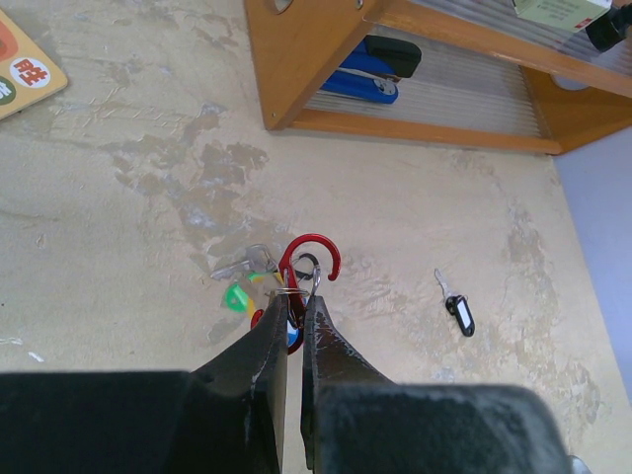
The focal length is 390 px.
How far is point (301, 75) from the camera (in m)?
0.292
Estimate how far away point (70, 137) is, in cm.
27.5
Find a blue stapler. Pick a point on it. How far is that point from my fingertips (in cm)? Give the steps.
Where the fingertips would meet: pixel (299, 305), depth ≈ 14.8 cm
Blue stapler: pixel (367, 76), depth ≈ 41.1 cm
Forward = object depth - fingertip depth = 41.1 - 14.8 = 26.3 cm
Right of the fingertips ≈ 5.8 cm
Down from the fingertips ≈ -20.1 cm
Total distance = √(forward² + right² + down²) = √(26.3² + 5.8² + (-20.1)²) = 33.6 cm
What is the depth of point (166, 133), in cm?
31.0
